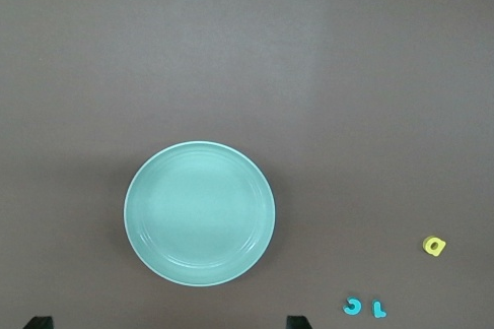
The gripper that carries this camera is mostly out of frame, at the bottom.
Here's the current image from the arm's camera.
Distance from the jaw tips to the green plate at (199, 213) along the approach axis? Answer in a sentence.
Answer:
The green plate at (199, 213) lies ahead of the gripper tips, along the gripper axis, by 0.371 m.
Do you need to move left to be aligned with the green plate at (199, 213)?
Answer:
No.
